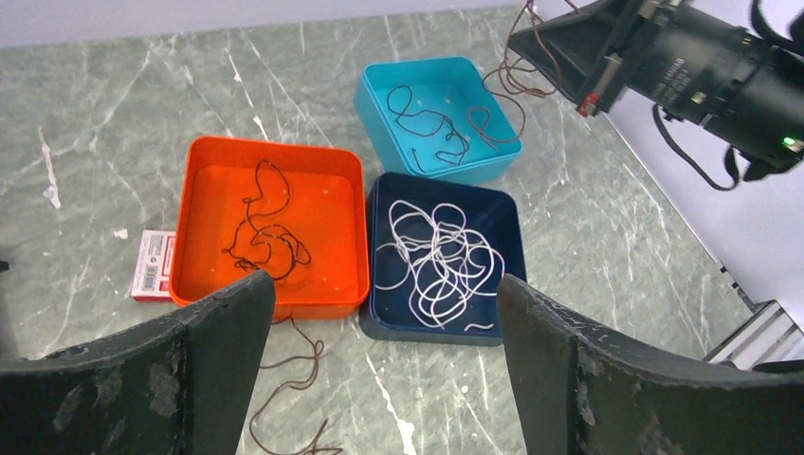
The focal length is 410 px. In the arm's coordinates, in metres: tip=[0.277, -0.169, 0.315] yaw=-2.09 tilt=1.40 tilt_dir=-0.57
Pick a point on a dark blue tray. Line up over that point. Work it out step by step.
Dark blue tray: pixel (417, 190)
Going straight down, the gripper lands at: (299, 388)
Error right in the picture: about 0.109 m
Error up in the picture: about 0.234 m
Picture right, in the arm's axes = (cos(yaw), sin(yaw)) = (cos(-2.09), sin(-2.09)) = (-0.496, -0.868)
Picture up, in the arm's axes = (-sin(yaw), cos(yaw)) = (0.868, -0.496)
Move = error right * picture right + error up * picture up = 0.109 * (-0.496, -0.868) + 0.234 * (0.868, -0.496) = (0.149, -0.211) m
Target = tip + move = (0.277, -0.169) + (0.149, -0.211) = (0.426, -0.380) m
Length of the move = sqrt(0.149^2 + (-0.211)^2) = 0.258 m
Lined up before the move (within 0.02 m)? 0.258 >= 0.02, so no
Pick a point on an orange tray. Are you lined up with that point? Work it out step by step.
Orange tray: pixel (322, 291)
Going straight down, the gripper lands at: (299, 388)
Error right in the picture: about 0.011 m
Error up in the picture: about 0.101 m
Picture right, in the arm's axes = (cos(yaw), sin(yaw)) = (cos(-2.09), sin(-2.09)) = (-0.496, -0.868)
Picture up, in the arm's axes = (-sin(yaw), cos(yaw)) = (0.868, -0.496)
Move = error right * picture right + error up * picture up = 0.011 * (-0.496, -0.868) + 0.101 * (0.868, -0.496) = (0.082, -0.060) m
Target = tip + move = (0.277, -0.169) + (0.082, -0.060) = (0.359, -0.229) m
Length of the move = sqrt(0.082^2 + (-0.060)^2) = 0.102 m
Lined up (within 0.02 m)? 0.102 >= 0.02, so no
